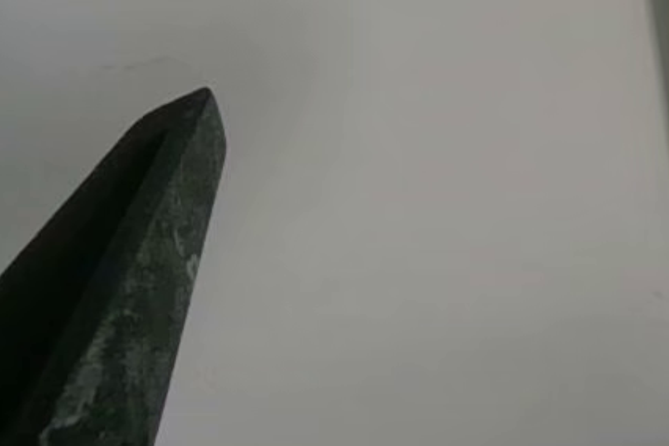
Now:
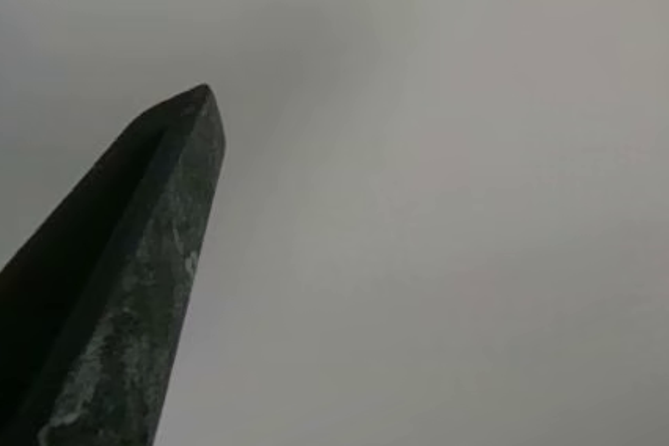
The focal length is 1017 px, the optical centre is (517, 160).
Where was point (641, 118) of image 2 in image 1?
[620, 226]
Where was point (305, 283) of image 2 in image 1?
[311, 371]
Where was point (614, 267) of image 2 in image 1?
[593, 362]
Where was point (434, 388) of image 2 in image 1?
out of view
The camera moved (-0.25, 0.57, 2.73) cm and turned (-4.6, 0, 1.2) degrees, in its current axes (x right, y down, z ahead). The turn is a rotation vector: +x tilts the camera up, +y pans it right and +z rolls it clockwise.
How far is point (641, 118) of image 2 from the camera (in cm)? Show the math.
Match in image 1: (620, 226)
Lens distortion: small
Without the rotation = (620, 226) rotated by (4.6, 0, -1.2) degrees = (620, 142)
Shift in y = 142 - 118 = 24 px
Pixels from centre = 142 - 160 = -18 px
Depth = (focal length * move down - pixels from centre * move ahead) / shift = (1017 * 0.57 - (-18) * 2.73) / 24 = (579.69 - (-49.14)) / 24 = 628.83 / 24 = 26.2 cm
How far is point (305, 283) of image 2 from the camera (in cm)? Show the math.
Match in image 1: (311, 371)
Lens distortion: small
Without the rotation = (311, 371) rotated by (4.6, 0, -1.2) degrees = (317, 291)
Shift in x = 317 - 305 = 12 px
Pixels from centre = 317 - 517 = -200 px
Depth = (focal length * move right - pixels from centre * move ahead) / shift = (1017 * (-0.25) - (-200) * 2.73) / 12 = (-254.25 - (-546)) / 12 = 291.75 / 12 = 24.3 cm
